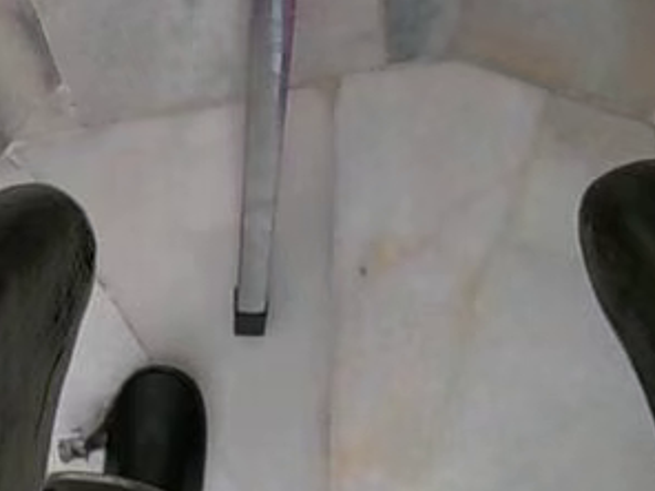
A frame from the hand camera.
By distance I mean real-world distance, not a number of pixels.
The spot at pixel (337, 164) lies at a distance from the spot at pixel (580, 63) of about 19.0 centimeters.
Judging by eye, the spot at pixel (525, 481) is 67.0 centimeters from the camera.
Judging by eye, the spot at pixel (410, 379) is 66.0 centimeters from the camera.
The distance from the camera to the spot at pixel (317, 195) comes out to 65.1 centimeters.
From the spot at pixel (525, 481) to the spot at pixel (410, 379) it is 10.7 centimeters.
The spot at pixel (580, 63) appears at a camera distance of 67.2 centimeters.
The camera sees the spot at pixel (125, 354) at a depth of 63.7 centimeters.
